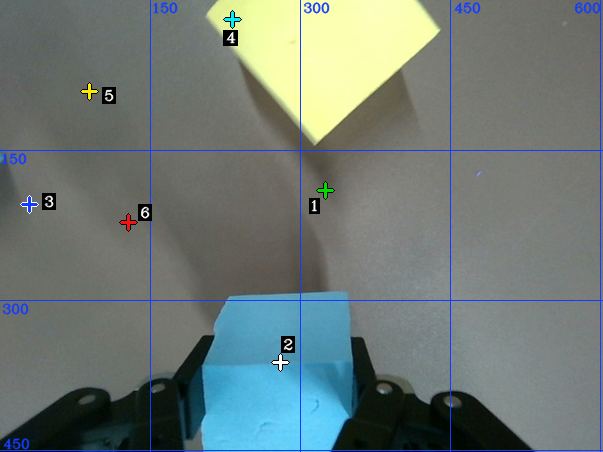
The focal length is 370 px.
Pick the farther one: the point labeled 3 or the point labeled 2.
point labeled 3
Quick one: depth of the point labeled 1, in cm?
20.3
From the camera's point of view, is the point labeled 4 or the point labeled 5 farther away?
point labeled 5
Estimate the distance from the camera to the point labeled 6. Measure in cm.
21.0
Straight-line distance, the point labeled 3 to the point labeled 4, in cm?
16.7
